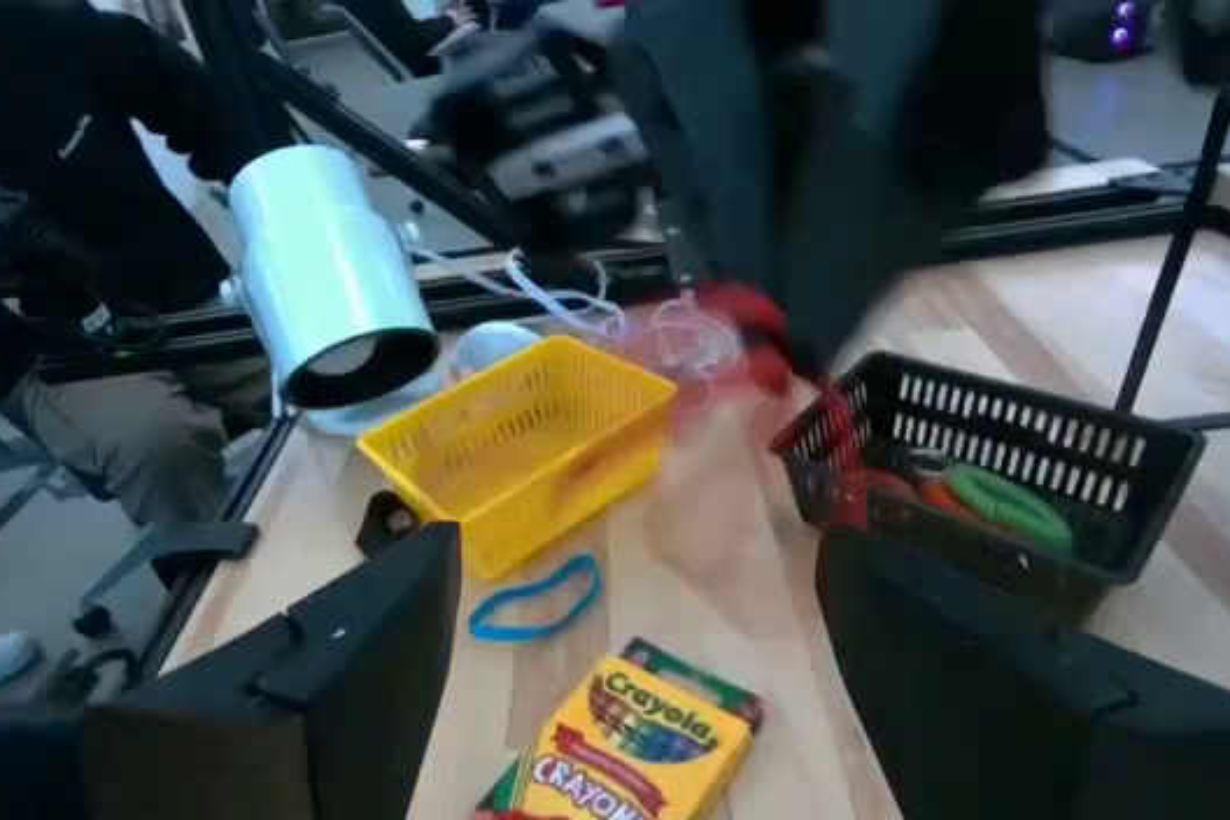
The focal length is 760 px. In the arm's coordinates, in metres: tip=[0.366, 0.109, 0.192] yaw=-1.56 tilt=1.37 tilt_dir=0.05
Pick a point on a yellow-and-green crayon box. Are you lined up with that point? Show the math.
Yellow-and-green crayon box: pixel (627, 765)
Going straight down, the gripper lands: below the picture
Gap right in the picture ≈ -0.021 m
Gap up in the picture ≈ 0.096 m
Picture right, in the arm's axes = (cos(yaw), sin(yaw)) = (cos(-1.56), sin(-1.56)) = (0.011, -1.000)
Picture up, in the arm's axes = (-sin(yaw), cos(yaw)) = (1.000, 0.011)
Move = gap right × picture right + gap up × picture up = -0.021 × (0.011, -1.000) + 0.096 × (1.000, 0.011) = (0.096, 0.022) m
Target = tip + move = (0.366, 0.109) + (0.096, 0.022) = (0.462, 0.131) m
Distance to move = √(0.096² + 0.022²) = 0.098 m
Lined up (within 0.02 m)? 0.098 ≥ 0.02, so no
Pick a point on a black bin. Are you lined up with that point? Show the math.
Black bin: pixel (1105, 462)
Going straight down, the gripper lands: below the picture
Gap right in the picture ≈ 0.222 m
Gap up in the picture ≈ 0.217 m
Picture right, in the arm's axes = (cos(yaw), sin(yaw)) = (cos(-1.56), sin(-1.56)) = (0.011, -1.000)
Picture up, in the arm's axes = (-sin(yaw), cos(yaw)) = (1.000, 0.011)
Move = gap right × picture right + gap up × picture up = 0.222 × (0.011, -1.000) + 0.217 × (1.000, 0.011) = (0.219, -0.220) m
Target = tip + move = (0.366, 0.109) + (0.219, -0.220) = (0.585, -0.111) m
Distance to move = √(0.219² + (-0.220)²) = 0.310 m
Lined up (within 0.02 m)? 0.310 ≥ 0.02, so no
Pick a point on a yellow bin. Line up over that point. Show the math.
Yellow bin: pixel (529, 443)
Going straight down, the gripper lands: below the picture
Gap right in the picture ≈ -0.072 m
Gap up in the picture ≈ 0.337 m
Picture right, in the arm's axes = (cos(yaw), sin(yaw)) = (cos(-1.56), sin(-1.56)) = (0.011, -1.000)
Picture up, in the arm's axes = (-sin(yaw), cos(yaw)) = (1.000, 0.011)
Move = gap right × picture right + gap up × picture up = -0.072 × (0.011, -1.000) + 0.337 × (1.000, 0.011) = (0.336, 0.076) m
Target = tip + move = (0.366, 0.109) + (0.336, 0.076) = (0.702, 0.185) m
Distance to move = √(0.336² + 0.076²) = 0.344 m
Lined up already (within 0.02 m)? 0.344 ≥ 0.02, so no
